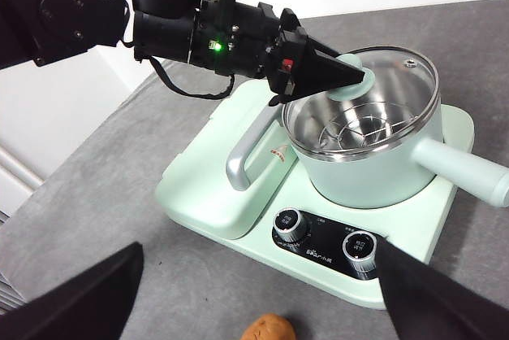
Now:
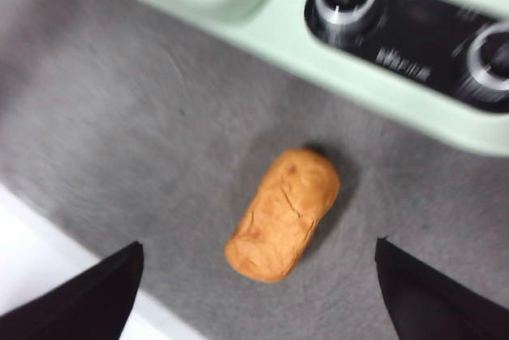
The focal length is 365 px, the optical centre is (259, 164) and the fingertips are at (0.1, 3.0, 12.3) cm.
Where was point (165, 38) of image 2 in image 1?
[203, 253]
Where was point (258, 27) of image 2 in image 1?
[250, 241]
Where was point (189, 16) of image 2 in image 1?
[216, 238]
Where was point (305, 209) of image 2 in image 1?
out of view
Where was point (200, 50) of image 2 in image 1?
[222, 260]
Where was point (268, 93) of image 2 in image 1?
[260, 284]
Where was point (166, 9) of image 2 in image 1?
[205, 234]
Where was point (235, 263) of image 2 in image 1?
out of view
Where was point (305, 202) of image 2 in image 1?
out of view
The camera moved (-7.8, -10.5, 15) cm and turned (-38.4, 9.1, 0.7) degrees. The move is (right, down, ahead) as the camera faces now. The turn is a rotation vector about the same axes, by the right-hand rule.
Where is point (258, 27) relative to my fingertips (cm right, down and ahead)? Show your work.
In image 1: (250, 241)
Lens distortion: small
Without the rotation = (250, 241) rotated by (38.4, -9.1, -0.7) degrees = (185, -19)
Shift in x = 185 - 258 = -73 px
Pixels from centre = 185 - 259 = -74 px
Depth = (focal length * move right - pixels from centre * move ahead) / shift = (365 * (-7.8) - (-74) * 15) / (-73) = (-2847 - (-1110)) / (-73) = -1737 / (-73) = 23.8 cm
Right of the camera = (x - centre x) * depth / focal length = (258 - 259) * 23.8 / 365 = -0.1 cm
Down from the camera = (y - centre y) * depth / focal length = (27 - 164) * 23.8 / 365 = -8.9 cm
From the fingertips = (right, down, depth) - fingertips = (-0.1, -8.9, 23.8) - (0.1, 3.0, 12.3) = (-0.2, -11.9, 11.5) cm
Is that point where the fingertips would close? no
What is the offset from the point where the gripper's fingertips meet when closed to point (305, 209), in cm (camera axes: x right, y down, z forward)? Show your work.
In image 1: out of view, so can't triangulate
Depth by eye ~ 22.1 cm
Right of the camera = (x - centre x) * depth / focal length = (305 - 259) * 22.1 / 365 = 2.8 cm
Down from the camera = (y - centre y) * depth / focal length = (209 - 164) * 22.1 / 365 = 2.7 cm
From the fingertips = (right, down, depth) - fingertips = (2.8, 2.7, 22.1) - (0.1, 3.0, 12.3) = (2.7, -0.3, 9.8) cm
Is that point where the fingertips would close? no
